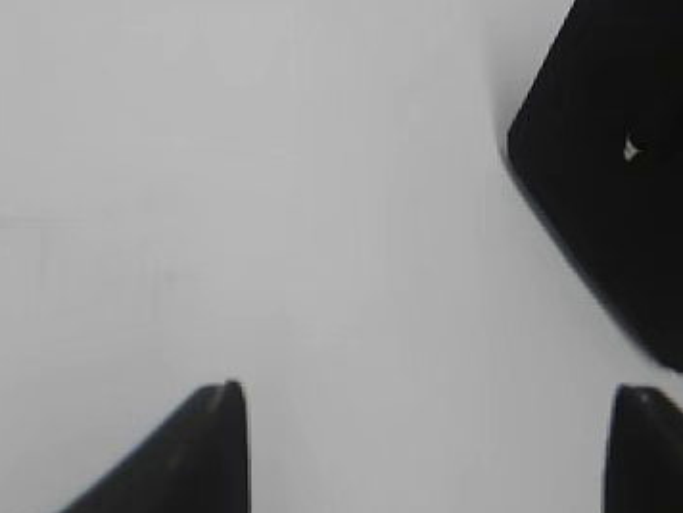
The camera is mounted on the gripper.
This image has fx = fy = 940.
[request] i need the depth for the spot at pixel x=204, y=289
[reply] Looks like 445 mm.
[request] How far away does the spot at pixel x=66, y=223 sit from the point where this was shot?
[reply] Close to 467 mm.
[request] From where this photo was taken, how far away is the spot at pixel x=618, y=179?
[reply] Close to 410 mm.
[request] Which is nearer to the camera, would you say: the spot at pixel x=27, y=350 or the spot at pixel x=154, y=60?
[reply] The spot at pixel x=27, y=350, by the look of it.
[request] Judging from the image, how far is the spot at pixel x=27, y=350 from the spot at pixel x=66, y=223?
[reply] ~73 mm
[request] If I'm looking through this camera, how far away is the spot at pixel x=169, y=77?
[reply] The camera is 539 mm from the spot at pixel x=169, y=77.
